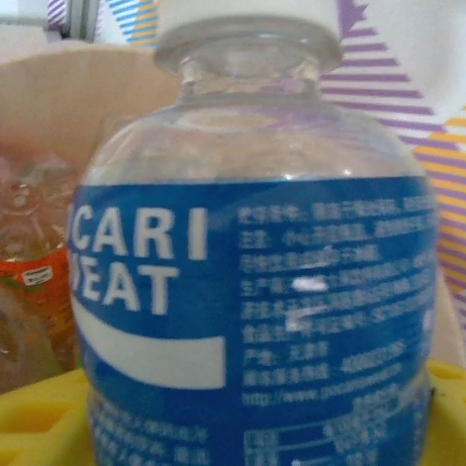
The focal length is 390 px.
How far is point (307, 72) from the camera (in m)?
0.073
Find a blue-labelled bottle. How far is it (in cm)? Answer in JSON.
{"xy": [253, 228], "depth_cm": 5.2}
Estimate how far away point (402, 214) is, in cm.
6.1
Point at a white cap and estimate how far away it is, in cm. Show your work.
Location: (180, 8)
Opposite edges: (159, 14), (337, 14)
Size in the image = 337 - 159 = 178 px
True size ≈ 3.3 cm
Depth = focal length × true size / size in the image = 390 × 3.3 / 178 = 7.2 cm
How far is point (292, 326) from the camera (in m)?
0.052
